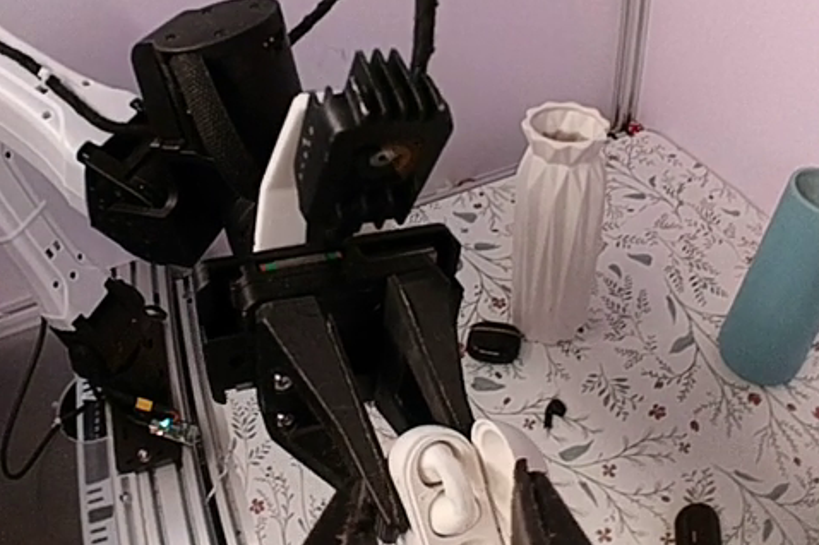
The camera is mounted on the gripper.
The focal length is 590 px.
**Question:** Which direction should the white earbud near (454, 511) be pushed, toward the camera or away from the camera, so it ends up the same distance from the lens as the white vase?
**Answer:** Away from the camera.

**Question:** Which is nearer to bumping into the top border of the picture: the white vase or the white earbud near (454, 511)?
**Answer:** The white vase.

**Question:** Would the white vase have to move leftward in the picture to reach its centre?
**Answer:** Yes.

**Question:** If I tell someone to run a cable straight from the camera to one object, which needs less cable, the white earbud near (454, 511) or the white vase?
**Answer:** The white earbud.

**Question:** When handing tools across in bottom-to-top image order, which of the white earbud near (454, 511) or the white vase passes over first?
**Answer:** The white earbud.

